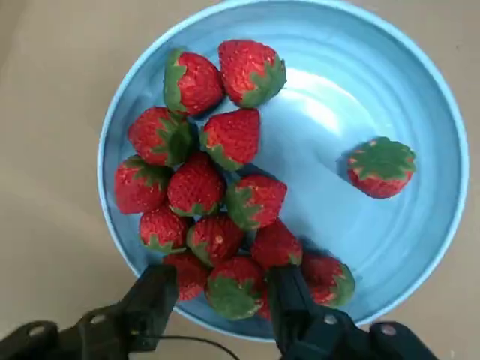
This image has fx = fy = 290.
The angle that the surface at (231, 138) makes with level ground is 22 degrees.
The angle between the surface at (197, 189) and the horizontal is 26 degrees.
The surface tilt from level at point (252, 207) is 7 degrees.
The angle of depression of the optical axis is 72 degrees.
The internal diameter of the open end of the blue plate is 19 cm.
